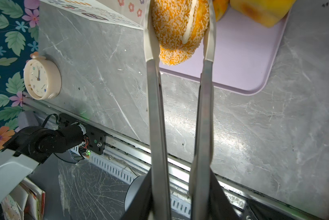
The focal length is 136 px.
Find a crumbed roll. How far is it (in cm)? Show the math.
Position in the image: (179, 17)
Opposite edges: (152, 15), (208, 23)
Size in the image = √((208 − 152)² + (23 − 15)²) = 57 px
True size ≈ 5.3 cm
Depth = focal length × true size / size in the image = 136 × 5.3 / 57 = 12.6 cm
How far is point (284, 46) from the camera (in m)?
0.261
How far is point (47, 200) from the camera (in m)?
0.551
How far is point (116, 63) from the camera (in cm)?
38.7
